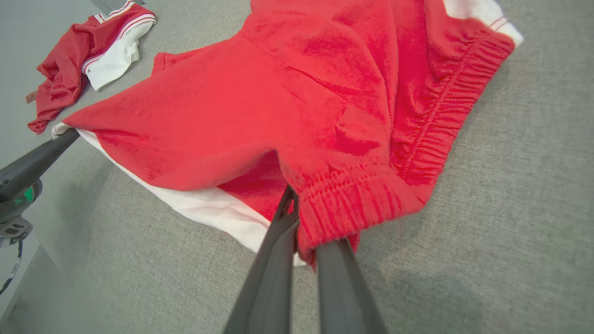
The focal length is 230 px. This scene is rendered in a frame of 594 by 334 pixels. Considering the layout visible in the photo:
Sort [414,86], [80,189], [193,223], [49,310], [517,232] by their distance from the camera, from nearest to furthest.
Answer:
[517,232], [414,86], [193,223], [49,310], [80,189]

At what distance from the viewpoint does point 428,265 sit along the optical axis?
0.363 feet

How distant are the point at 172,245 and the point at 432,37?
0.22 m

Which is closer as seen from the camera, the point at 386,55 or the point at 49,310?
the point at 386,55

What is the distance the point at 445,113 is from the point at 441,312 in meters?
0.10

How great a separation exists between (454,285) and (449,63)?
0.12 meters

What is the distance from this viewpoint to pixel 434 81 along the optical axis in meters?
0.13

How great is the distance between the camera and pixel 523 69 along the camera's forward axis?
12.3 cm

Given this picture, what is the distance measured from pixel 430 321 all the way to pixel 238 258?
0.362 ft

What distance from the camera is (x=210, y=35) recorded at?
255 mm

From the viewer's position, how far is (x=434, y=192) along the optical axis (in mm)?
119

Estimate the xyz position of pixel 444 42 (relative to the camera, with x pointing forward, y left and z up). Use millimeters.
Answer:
(129, -86, 71)

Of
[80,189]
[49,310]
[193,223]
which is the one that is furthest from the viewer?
[80,189]

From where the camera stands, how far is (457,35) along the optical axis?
0.13 m

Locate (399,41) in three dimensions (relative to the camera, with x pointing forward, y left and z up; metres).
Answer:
(0.141, -0.065, 0.078)

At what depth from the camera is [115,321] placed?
6.81 inches

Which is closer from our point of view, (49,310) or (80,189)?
(49,310)

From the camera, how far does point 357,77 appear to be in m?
0.14

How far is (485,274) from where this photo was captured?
10.1 cm

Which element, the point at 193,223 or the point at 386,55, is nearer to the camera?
the point at 386,55

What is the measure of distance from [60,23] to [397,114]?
0.92 meters

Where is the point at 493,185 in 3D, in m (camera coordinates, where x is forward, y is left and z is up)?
(0.110, -0.097, -0.010)

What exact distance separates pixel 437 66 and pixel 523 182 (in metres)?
0.07
